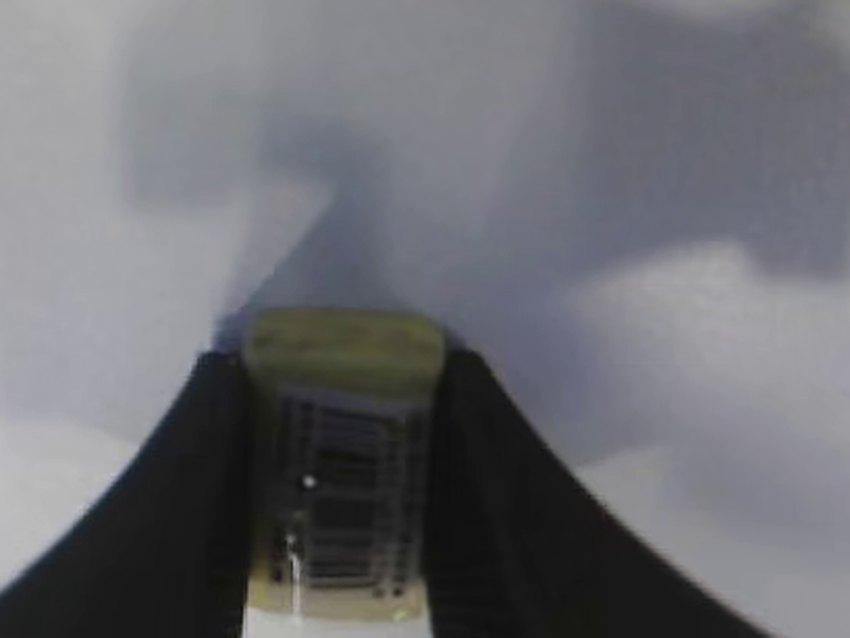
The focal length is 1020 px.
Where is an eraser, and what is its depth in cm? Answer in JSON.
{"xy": [339, 481], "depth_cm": 10.8}
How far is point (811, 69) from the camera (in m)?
0.100
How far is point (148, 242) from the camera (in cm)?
11.3
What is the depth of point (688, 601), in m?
0.070
